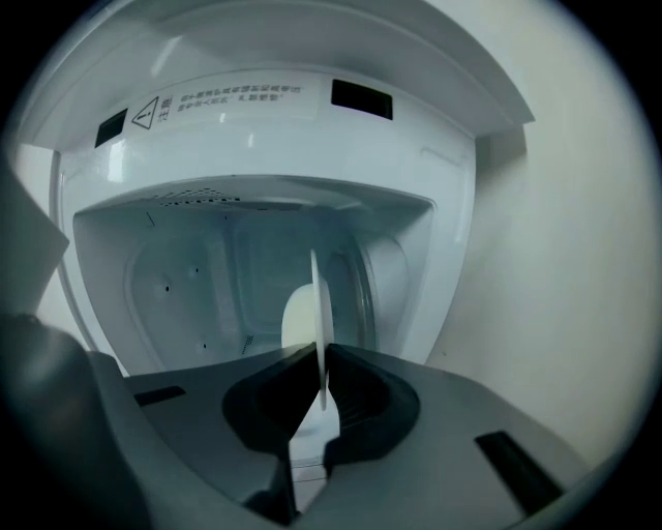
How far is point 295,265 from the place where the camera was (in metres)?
0.297

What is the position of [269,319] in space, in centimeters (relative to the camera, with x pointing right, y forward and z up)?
(-13.6, 32.4, -12.2)

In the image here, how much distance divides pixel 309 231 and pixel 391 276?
20.7 centimetres

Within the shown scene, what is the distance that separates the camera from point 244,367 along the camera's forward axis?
6.0 cm

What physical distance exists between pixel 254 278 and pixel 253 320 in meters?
0.100

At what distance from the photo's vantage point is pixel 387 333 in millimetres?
103

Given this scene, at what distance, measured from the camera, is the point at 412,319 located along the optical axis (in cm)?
8.2

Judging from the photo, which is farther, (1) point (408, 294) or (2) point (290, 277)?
(2) point (290, 277)

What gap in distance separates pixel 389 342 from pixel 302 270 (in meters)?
0.226

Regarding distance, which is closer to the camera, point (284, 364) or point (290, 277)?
point (284, 364)

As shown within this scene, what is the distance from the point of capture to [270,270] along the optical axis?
0.968ft

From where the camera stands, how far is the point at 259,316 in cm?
31.9

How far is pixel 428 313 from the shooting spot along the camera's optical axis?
80 millimetres

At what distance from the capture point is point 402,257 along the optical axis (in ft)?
0.291

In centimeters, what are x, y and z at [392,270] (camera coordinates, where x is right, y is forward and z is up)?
(4.0, 9.8, -0.4)

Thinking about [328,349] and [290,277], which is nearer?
[328,349]
